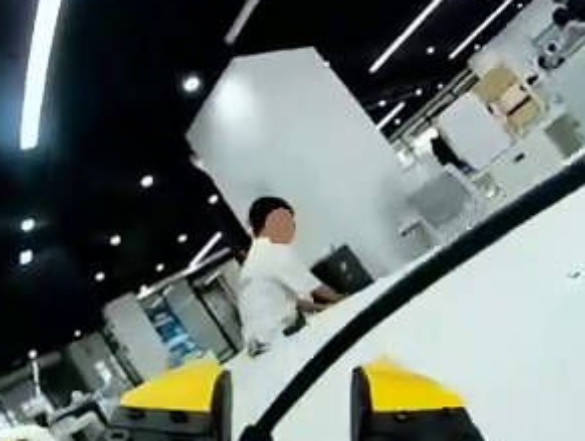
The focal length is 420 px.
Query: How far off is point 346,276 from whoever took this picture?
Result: In this image, the depth of point 346,276 is roughly 271.6 centimetres.
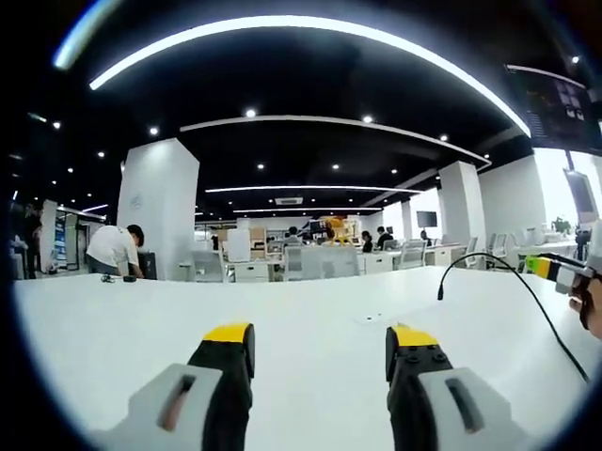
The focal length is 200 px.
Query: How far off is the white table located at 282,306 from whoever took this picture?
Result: In this image, the depth of the white table located at 282,306 is roughly 55.5 centimetres.
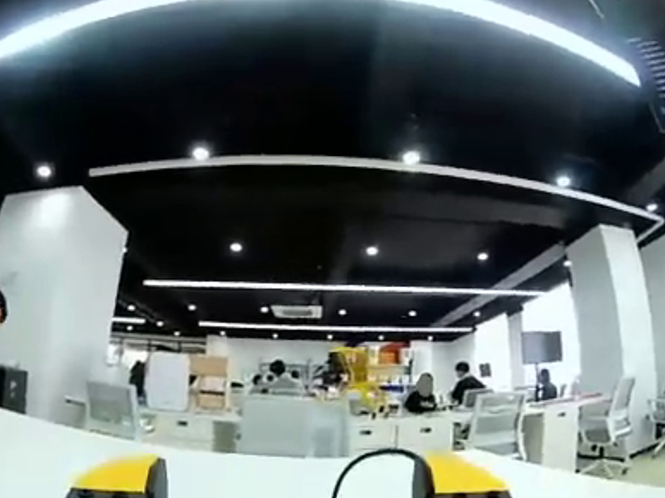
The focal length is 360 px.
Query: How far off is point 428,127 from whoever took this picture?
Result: In this image, the depth of point 428,127 is roughly 275.9 centimetres.
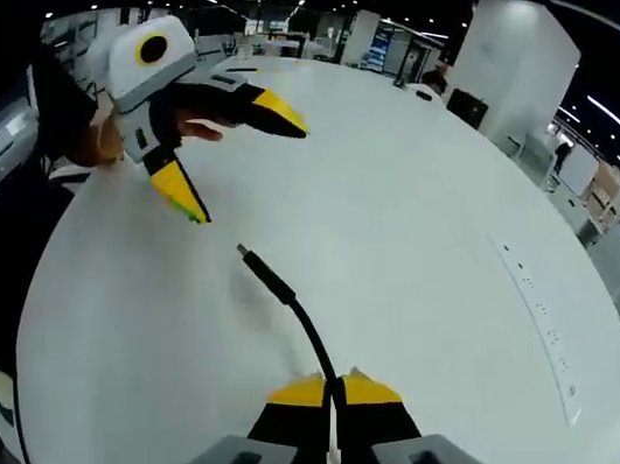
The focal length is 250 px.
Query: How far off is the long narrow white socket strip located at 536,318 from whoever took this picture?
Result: In this image, the depth of the long narrow white socket strip located at 536,318 is roughly 19.5 centimetres.
